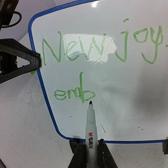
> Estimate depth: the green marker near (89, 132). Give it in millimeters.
100
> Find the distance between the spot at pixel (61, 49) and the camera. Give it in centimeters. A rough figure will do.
16
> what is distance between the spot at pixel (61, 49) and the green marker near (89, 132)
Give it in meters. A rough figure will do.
0.11
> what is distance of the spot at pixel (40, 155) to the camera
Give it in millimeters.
247
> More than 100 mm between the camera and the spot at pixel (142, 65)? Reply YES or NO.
YES.
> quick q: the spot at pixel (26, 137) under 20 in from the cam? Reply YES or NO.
YES.
